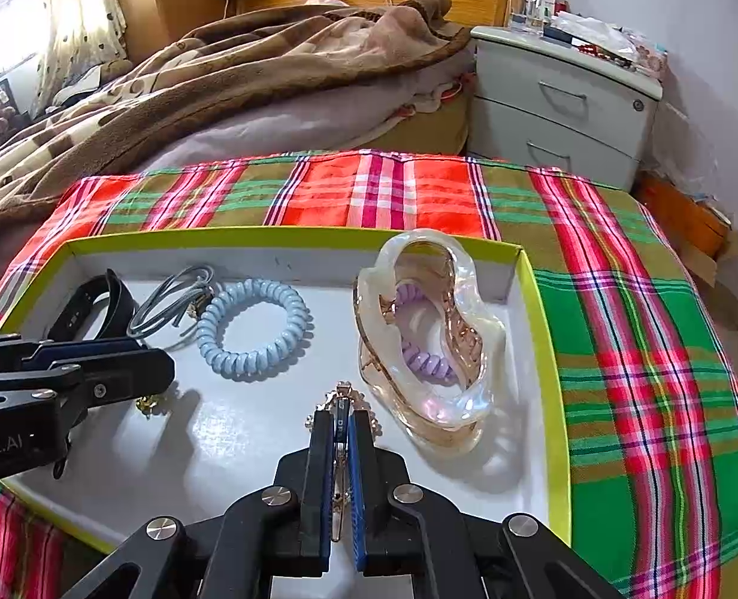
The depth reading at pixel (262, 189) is 24.7 cm.
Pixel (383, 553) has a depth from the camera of 6.1 cm.
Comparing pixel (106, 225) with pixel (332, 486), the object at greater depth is pixel (106, 225).
